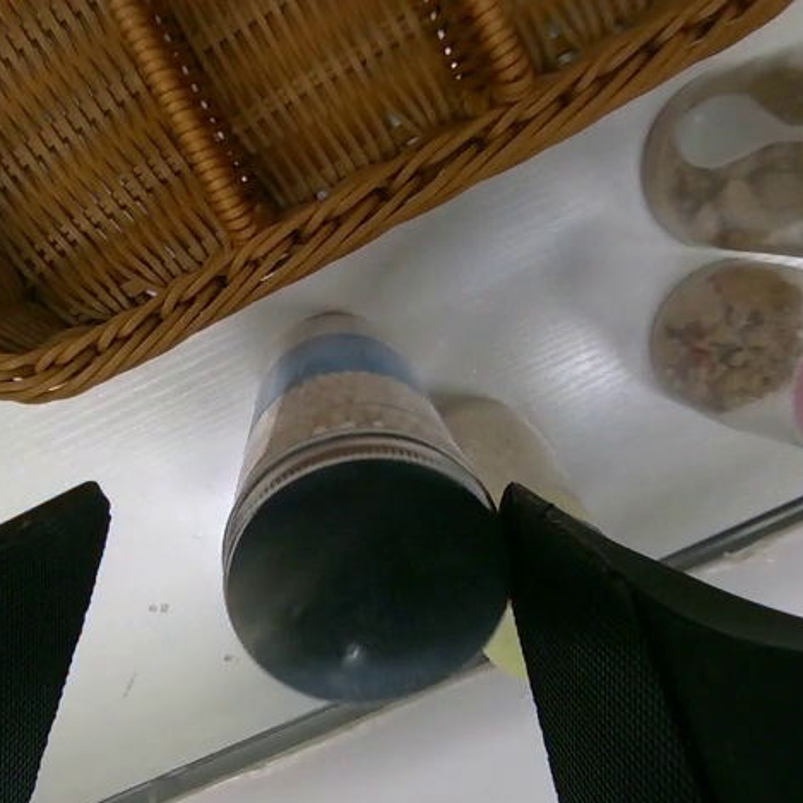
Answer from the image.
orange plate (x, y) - not in frame
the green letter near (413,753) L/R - no green letter in this image
